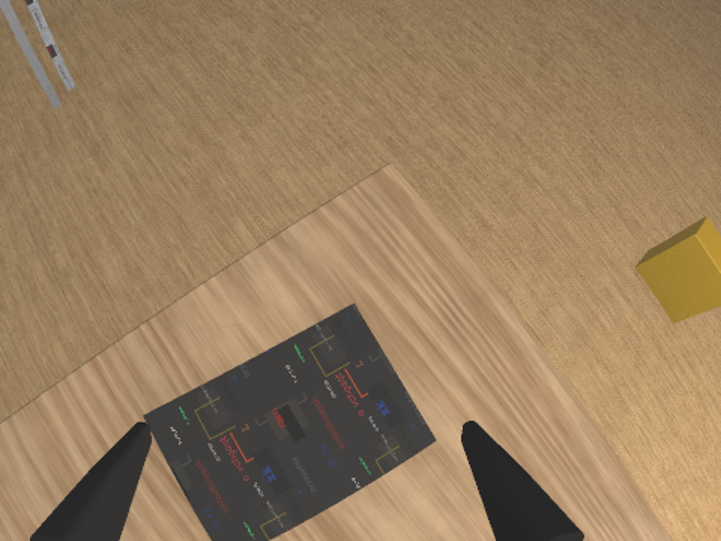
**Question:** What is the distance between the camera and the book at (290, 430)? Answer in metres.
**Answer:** 0.372

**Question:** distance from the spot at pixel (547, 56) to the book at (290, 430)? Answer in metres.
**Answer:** 2.094

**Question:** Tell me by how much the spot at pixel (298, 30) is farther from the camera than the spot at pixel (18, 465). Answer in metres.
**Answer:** 1.392

